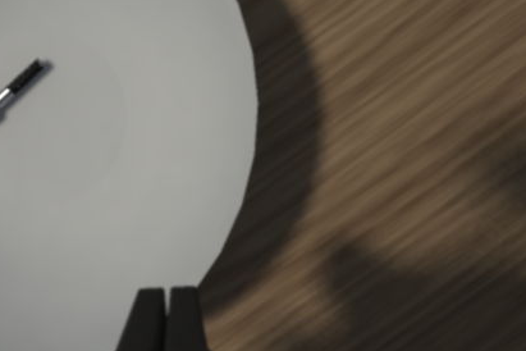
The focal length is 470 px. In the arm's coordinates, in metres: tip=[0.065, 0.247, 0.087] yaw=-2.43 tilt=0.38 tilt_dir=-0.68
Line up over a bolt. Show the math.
Bolt: pixel (8, 92)
Going straight down, the gripper lands at: (192, 273)
Error right in the picture: about -0.075 m
Error up in the picture: about 0.062 m
Picture right, in the arm's axes = (cos(yaw), sin(yaw)) = (cos(-2.43), sin(-2.43)) = (-0.757, -0.653)
Picture up, in the arm's axes = (-sin(yaw), cos(yaw)) = (0.653, -0.757)
Move = error right * picture right + error up * picture up = -0.075 * (-0.757, -0.653) + 0.062 * (0.653, -0.757) = (0.097, 0.002) m
Target = tip + move = (0.065, 0.247) + (0.097, 0.002) = (0.162, 0.249) m
Distance to move = sqrt(0.097^2 + 0.002^2) = 0.097 m
Lined up to begin with (within 0.02 m)? 0.097 >= 0.02, so no
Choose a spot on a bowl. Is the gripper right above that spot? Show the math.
Bowl: pixel (63, 165)
Going straight down, the gripper lands at: (192, 273)
Error right in the picture: about -0.056 m
Error up in the picture: about 0.032 m
Picture right, in the arm's axes = (cos(yaw), sin(yaw)) = (cos(-2.43), sin(-2.43)) = (-0.757, -0.653)
Picture up, in the arm's axes = (-sin(yaw), cos(yaw)) = (0.653, -0.757)
Move = error right * picture right + error up * picture up = -0.056 * (-0.757, -0.653) + 0.032 * (0.653, -0.757) = (0.063, 0.012) m
Target = tip + move = (0.065, 0.247) + (0.063, 0.012) = (0.128, 0.259) m
Distance to move = sqrt(0.063^2 + 0.012^2) = 0.064 m
Lined up (within 0.02 m)? 0.064 >= 0.02, so no
